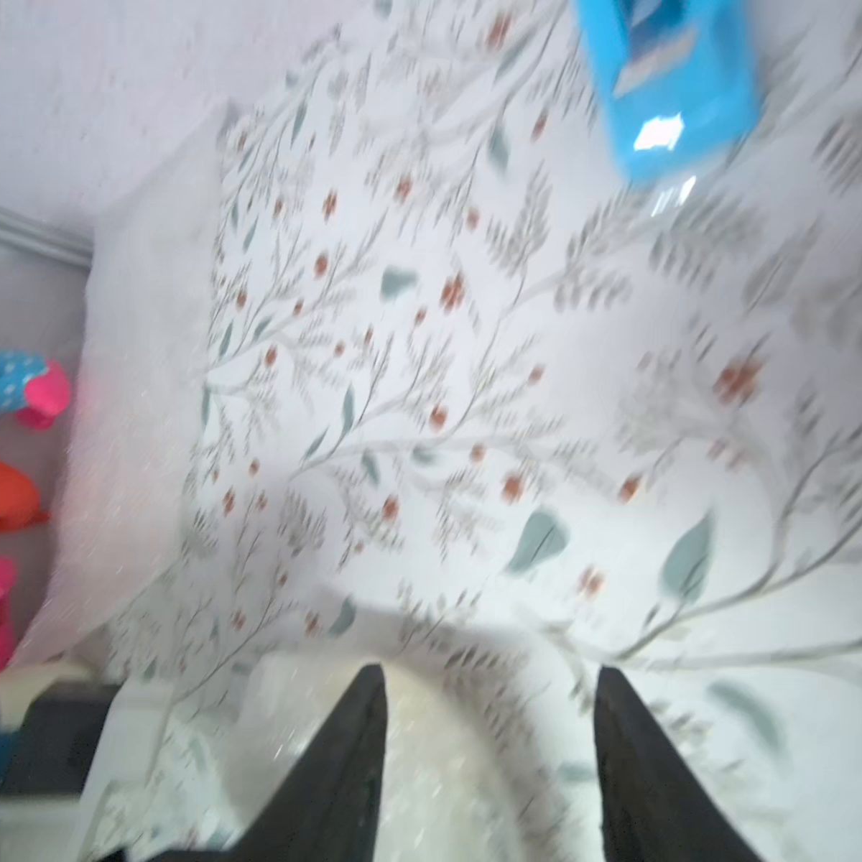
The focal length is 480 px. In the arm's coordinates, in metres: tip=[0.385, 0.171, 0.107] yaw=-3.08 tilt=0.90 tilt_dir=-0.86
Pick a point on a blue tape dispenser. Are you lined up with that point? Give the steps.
Blue tape dispenser: pixel (669, 52)
Where the gripper would land if it went straight down: (657, 627)
Gap right in the image ≈ 0.029 m
Gap up in the image ≈ 0.169 m
Image right, in the arm's axes = (cos(yaw), sin(yaw)) = (cos(-3.08), sin(-3.08)) = (-0.998, -0.062)
Image up, in the arm's axes = (-sin(yaw), cos(yaw)) = (0.062, -0.998)
Move = gap right × image right + gap up × image up = 0.029 × (-0.998, -0.062) + 0.169 × (0.062, -0.998) = (-0.018, -0.170) m
Target = tip + move = (0.385, 0.171) + (-0.018, -0.170) = (0.367, 0.001) m
Length of the move = √((-0.018)² + (-0.170)²) = 0.171 m
Lined up (within 0.02 m)? 0.171 ≥ 0.02, so no
